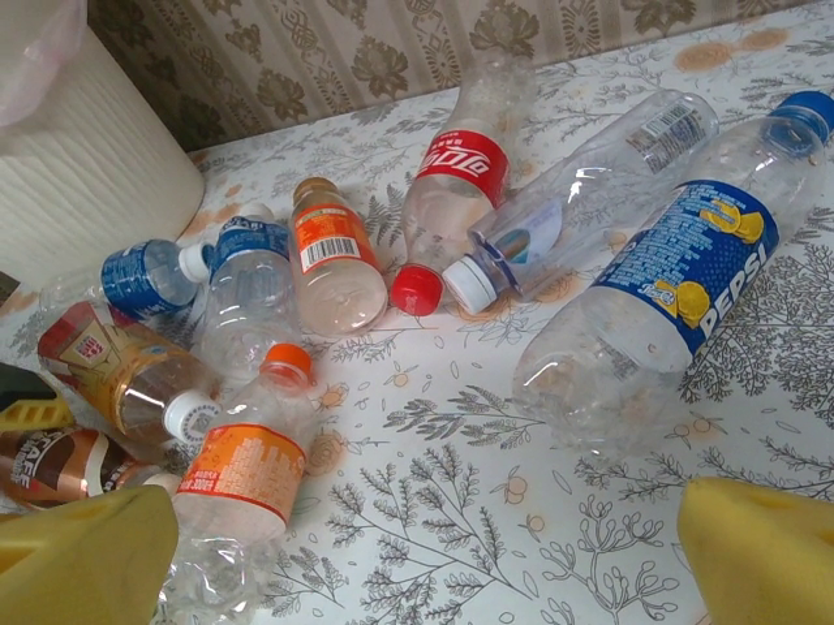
Q: Is the width of the red cap at (418, 287) smaller than 6 centimeters?
A: yes
Q: State whether the white cap at (471, 285) lies to the right or left of the blue Pepsi label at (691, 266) as seen in the image.
A: left
Q: Which side of the image would the blue Pepsi label move toward on its way to the red cap at (418, 287), the left or the right?
A: left
Q: Would you say the white cap at (471, 285) is wider than 5 centimeters?
A: no
